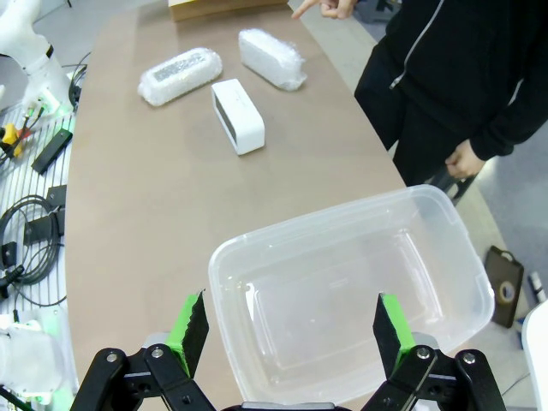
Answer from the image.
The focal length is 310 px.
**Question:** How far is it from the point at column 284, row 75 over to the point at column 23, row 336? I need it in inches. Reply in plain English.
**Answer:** Best guess: 28.0 inches.

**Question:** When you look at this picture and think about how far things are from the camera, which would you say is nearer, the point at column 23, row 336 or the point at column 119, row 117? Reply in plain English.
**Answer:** The point at column 23, row 336, I think.

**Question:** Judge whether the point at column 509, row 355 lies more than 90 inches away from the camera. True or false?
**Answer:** False

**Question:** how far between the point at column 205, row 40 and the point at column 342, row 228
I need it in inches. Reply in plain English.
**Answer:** About 23.4 inches, straight-line.

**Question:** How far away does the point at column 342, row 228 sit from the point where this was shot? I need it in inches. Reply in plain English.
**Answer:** Close to 16.0 inches.

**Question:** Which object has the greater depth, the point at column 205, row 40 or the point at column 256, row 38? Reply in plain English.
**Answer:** The point at column 205, row 40 is more distant.

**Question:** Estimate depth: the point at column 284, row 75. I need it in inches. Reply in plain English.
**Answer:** Its depth is about 22.0 inches.

